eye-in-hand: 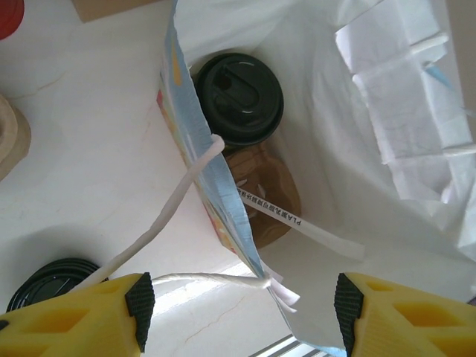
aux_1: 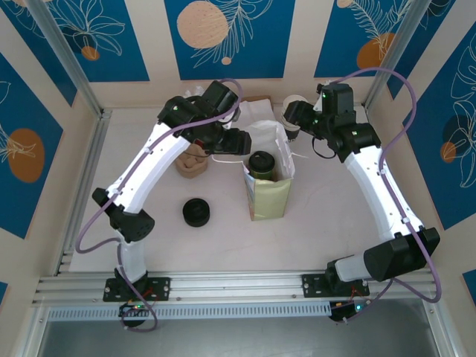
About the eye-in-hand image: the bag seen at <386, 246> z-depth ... 24.3 centimeters.
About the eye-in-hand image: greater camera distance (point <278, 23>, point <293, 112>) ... Point <293, 112>.
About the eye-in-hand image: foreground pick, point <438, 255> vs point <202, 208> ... Point <438, 255>.
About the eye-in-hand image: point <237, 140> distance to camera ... 27.1 centimeters.
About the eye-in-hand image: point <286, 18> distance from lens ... 22.8 centimeters.
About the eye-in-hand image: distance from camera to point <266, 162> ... 37.3 centimeters.
